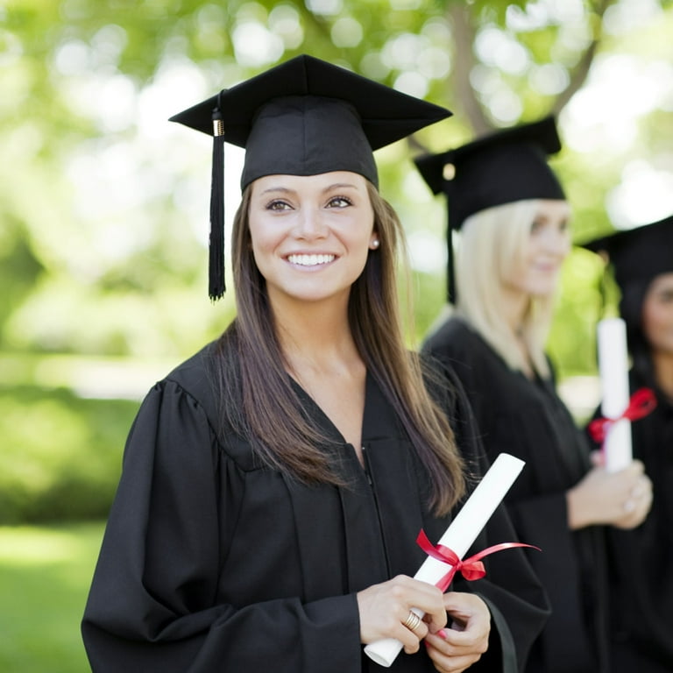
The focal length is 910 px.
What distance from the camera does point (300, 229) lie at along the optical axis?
218cm

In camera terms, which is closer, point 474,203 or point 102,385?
point 474,203

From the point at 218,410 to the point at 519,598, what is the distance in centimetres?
99

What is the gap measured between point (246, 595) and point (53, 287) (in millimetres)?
28980

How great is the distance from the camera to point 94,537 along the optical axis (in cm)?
835

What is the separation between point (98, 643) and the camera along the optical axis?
1.95 m

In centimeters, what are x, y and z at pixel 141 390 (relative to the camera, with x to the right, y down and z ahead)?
(-439, 121, 2047)

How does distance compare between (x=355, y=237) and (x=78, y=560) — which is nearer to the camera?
(x=355, y=237)

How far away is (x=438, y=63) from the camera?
5.49 meters

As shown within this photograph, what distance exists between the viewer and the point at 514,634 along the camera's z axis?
2.36 m

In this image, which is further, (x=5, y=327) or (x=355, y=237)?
(x=5, y=327)

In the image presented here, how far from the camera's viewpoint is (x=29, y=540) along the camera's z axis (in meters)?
8.13

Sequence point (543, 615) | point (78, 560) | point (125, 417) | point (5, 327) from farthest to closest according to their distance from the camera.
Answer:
point (5, 327), point (125, 417), point (78, 560), point (543, 615)

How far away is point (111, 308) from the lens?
2898cm

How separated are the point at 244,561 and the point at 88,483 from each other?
7.63m

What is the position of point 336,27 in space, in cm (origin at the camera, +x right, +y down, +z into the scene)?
(0, -158, 466)

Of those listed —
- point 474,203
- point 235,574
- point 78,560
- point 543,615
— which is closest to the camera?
point 235,574

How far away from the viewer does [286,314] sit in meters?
2.36

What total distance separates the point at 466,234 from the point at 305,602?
185 cm

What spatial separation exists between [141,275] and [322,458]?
2721 centimetres

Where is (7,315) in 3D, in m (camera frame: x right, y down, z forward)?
(-10.81, -0.71, 29.89)

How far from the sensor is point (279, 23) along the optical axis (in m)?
4.46

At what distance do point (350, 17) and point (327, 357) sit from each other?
2.79 meters
